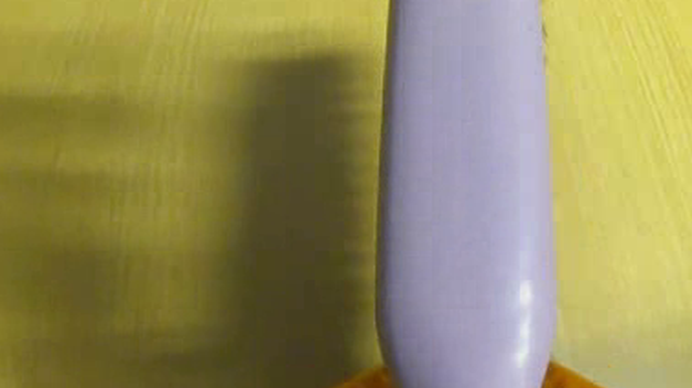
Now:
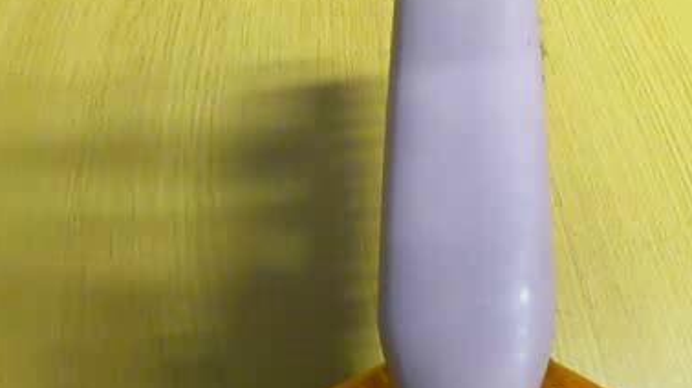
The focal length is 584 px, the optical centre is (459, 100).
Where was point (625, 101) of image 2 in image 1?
[611, 72]
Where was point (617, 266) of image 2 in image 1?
[591, 231]
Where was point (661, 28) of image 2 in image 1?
[654, 6]
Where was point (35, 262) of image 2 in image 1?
[14, 194]
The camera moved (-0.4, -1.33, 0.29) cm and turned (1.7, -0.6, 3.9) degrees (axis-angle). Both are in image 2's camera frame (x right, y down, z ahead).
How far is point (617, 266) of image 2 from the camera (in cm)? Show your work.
Match in image 1: (591, 231)
Lens distortion: too large to triangulate
Estimated depth ≈ 23.1 cm
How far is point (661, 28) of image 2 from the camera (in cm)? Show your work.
Match in image 1: (654, 6)
Lens distortion: too large to triangulate
Estimated depth ≈ 32.9 cm
